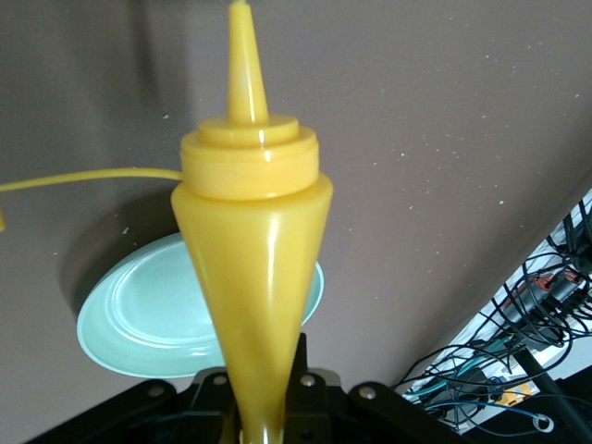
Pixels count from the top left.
please estimate depth for the spot at pixel (282, 125)
Use cm. A rough figure will do. Answer in JSON.
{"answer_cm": 9}

The spot at pixel (69, 244) — depth? Use cm. A rough figure will do. Answer in JSON.
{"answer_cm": 23}

Which is farther away in this picture, the spot at pixel (279, 129) or the spot at pixel (487, 41)? Answer in JSON.
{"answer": "spot at pixel (487, 41)"}

Tell me which of the spot at pixel (236, 118) and the spot at pixel (191, 92) sits nearer to the lens. Answer in JSON.
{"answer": "spot at pixel (236, 118)"}

Q: distance between the spot at pixel (191, 92) and the spot at pixel (282, 125)? Use cm. A rough figure will do. Answer in JSON.
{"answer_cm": 13}

Checking: how far is the spot at pixel (244, 345) from my camera right now? Use cm. A rough figure will do. Answer in JSON.
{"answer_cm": 10}

